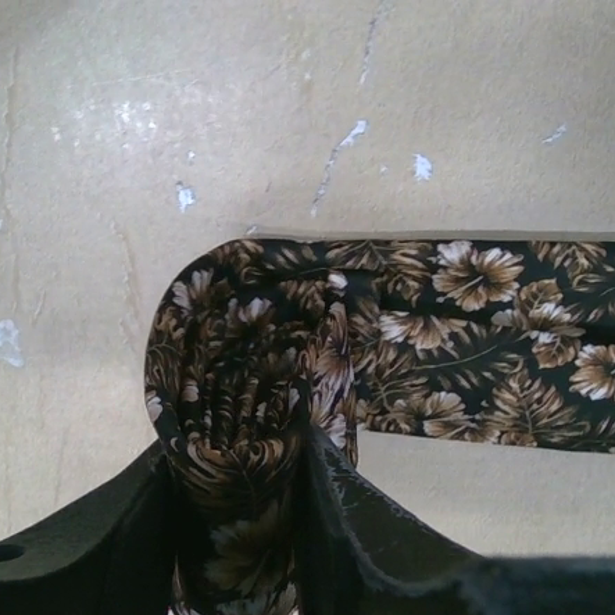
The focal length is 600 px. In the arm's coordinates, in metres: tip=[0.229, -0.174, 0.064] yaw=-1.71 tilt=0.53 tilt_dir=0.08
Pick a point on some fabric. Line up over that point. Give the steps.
Fabric: pixel (607, 347)
Spot straight below the gripper: (248, 439)
Offset right in the image ≈ 0.098 m
Offset up in the image ≈ 0.016 m
Image right, in the arm's axes = (cos(yaw), sin(yaw)) = (cos(-1.71), sin(-1.71)) = (-0.139, -0.990)
Image up, in the arm's axes = (-sin(yaw), cos(yaw)) = (0.990, -0.139)
Move = offset right × image right + offset up × image up = 0.098 × (-0.139, -0.990) + 0.016 × (0.990, -0.139) = (0.002, -0.099) m
Target = tip + move = (0.229, -0.174) + (0.002, -0.099) = (0.231, -0.273) m
Length of the move = √(0.002² + (-0.099)²) = 0.099 m
Already lined up (within 0.02 m)? 0.099 ≥ 0.02, so no
